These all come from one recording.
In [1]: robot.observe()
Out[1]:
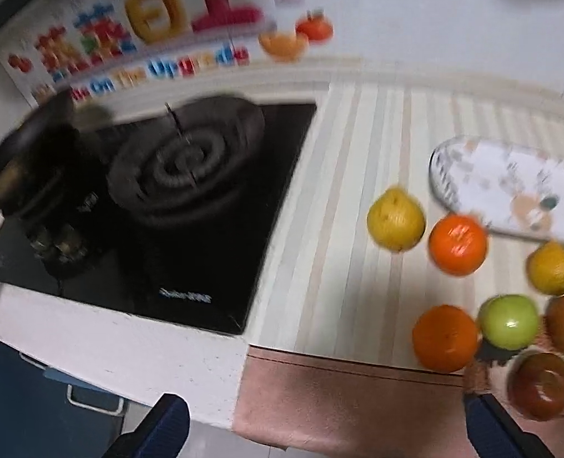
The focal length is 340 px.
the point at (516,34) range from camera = 37.0 cm
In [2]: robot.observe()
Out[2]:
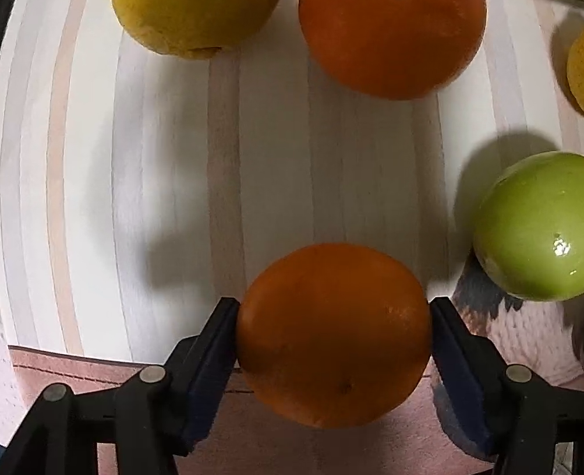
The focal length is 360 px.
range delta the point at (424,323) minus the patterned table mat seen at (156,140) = -4.6 cm
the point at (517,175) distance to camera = 11.2 cm
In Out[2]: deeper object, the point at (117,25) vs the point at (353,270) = the point at (117,25)
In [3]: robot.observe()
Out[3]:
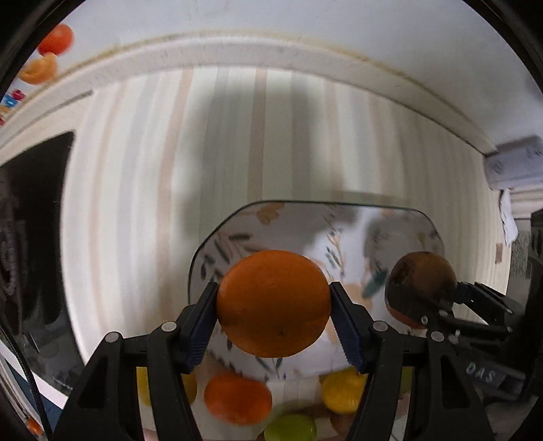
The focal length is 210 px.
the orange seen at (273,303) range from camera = 8.9 cm
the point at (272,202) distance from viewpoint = 15.4 cm
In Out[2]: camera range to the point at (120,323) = 15.2 cm
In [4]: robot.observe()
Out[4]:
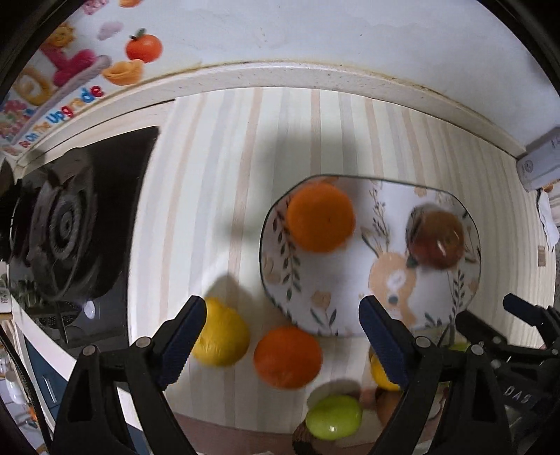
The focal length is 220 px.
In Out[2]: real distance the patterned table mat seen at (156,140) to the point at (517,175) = 14.8 cm
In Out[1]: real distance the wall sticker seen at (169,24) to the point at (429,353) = 65.4 cm
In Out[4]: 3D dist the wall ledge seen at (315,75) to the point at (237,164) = 16.8 cm
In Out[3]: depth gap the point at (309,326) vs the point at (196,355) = 2.6 cm
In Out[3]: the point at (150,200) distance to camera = 16.4 cm
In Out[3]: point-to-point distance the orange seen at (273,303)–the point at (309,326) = 2.3 cm
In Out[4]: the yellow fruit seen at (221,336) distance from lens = 15.9 cm
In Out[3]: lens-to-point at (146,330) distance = 16.1 cm
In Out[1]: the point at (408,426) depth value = 26.0 cm
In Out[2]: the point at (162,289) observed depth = 15.0 cm
